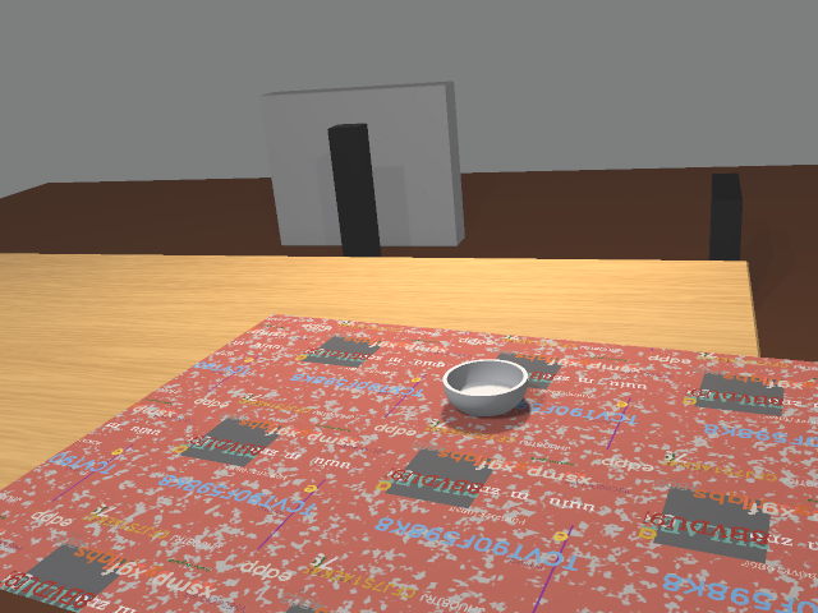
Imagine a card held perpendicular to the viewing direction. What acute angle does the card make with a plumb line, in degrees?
20
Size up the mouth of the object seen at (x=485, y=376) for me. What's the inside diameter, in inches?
2
